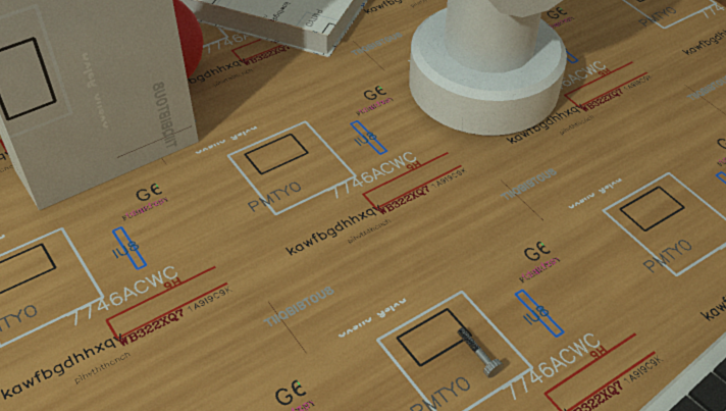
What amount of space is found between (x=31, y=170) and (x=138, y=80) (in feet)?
0.240

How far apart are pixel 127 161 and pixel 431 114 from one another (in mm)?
180

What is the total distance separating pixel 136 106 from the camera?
0.481 m

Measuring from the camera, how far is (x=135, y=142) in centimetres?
49.7

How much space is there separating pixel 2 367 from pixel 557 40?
1.176 ft

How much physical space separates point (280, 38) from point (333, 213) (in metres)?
0.155

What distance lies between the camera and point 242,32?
595 millimetres

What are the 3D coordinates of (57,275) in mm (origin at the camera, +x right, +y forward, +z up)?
(-157, 459, -36)

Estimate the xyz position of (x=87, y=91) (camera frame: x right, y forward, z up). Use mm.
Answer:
(-141, 456, 58)

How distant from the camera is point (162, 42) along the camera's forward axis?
1.523ft

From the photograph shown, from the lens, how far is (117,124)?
0.482 meters

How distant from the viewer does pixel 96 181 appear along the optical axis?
1.635 ft

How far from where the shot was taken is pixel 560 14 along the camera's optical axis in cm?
61.3

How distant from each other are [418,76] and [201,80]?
0.140 metres

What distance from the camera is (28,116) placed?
445 mm

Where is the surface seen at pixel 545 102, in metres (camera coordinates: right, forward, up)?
(0.108, 0.523, 0.061)

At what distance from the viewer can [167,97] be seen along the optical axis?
0.490 metres
